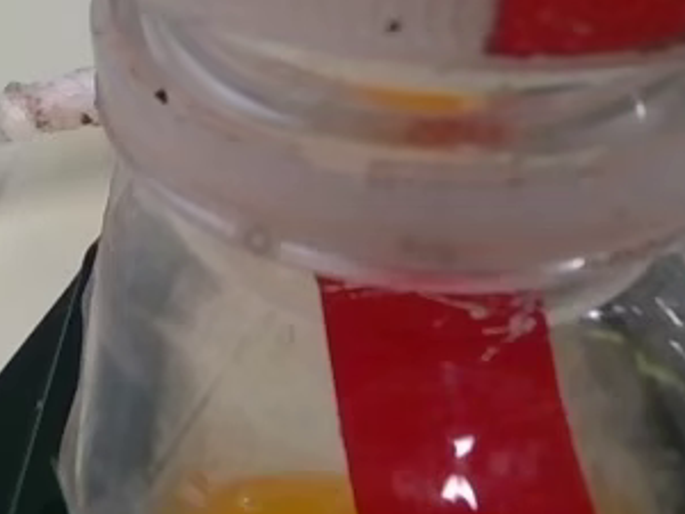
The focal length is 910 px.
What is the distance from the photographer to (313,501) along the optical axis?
6.8 centimetres

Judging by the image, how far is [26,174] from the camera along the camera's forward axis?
0.914ft

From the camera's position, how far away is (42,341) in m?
0.074

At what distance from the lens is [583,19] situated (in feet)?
0.300

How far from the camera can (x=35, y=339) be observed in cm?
7.4
